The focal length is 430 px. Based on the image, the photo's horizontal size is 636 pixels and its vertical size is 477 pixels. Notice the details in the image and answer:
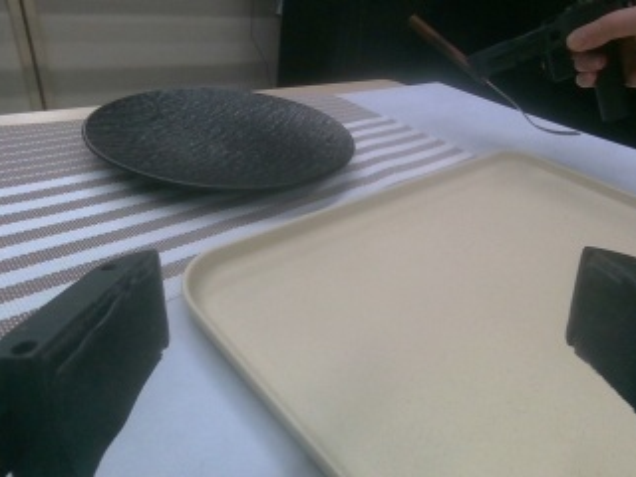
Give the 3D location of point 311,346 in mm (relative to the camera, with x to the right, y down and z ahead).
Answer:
(-3, 50, 198)

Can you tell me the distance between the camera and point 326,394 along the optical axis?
0.585 feet

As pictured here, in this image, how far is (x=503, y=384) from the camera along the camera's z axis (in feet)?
0.64

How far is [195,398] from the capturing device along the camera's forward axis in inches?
6.75

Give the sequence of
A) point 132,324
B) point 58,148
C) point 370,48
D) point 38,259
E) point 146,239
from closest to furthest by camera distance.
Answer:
1. point 132,324
2. point 38,259
3. point 146,239
4. point 58,148
5. point 370,48

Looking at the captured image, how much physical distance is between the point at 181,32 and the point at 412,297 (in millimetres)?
1569

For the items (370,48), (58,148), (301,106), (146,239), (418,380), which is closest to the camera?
(418,380)

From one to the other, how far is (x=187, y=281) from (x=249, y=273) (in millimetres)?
37

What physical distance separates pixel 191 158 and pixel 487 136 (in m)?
0.35

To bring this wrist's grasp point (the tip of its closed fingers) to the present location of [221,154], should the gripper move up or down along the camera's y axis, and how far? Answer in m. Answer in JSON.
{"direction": "up", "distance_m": 0.075}

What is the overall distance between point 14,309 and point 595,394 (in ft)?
0.88

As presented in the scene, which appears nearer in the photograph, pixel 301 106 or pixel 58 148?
pixel 58 148

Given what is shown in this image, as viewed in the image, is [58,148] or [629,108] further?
[629,108]

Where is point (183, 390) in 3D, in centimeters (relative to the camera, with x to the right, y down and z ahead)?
(-5.4, 6.1, 17.3)

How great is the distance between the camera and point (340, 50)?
152.7 centimetres

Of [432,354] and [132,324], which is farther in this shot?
[432,354]

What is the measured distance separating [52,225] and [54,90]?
1.35 metres

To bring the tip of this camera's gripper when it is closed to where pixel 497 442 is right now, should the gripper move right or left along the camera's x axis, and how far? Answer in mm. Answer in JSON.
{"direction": "right", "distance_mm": 60}

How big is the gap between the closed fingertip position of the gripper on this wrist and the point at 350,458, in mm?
84

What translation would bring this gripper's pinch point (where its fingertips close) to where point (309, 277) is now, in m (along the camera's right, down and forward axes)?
(-0.016, 0.014, 0.126)

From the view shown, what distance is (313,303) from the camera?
8.78 inches

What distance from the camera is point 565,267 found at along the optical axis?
0.29 m

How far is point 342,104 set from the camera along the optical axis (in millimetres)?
532

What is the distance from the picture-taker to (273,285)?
0.23m

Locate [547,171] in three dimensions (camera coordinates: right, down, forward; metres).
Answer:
(0.225, -0.065, 0.417)

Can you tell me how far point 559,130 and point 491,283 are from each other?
41.8 cm

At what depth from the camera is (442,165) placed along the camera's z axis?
408mm
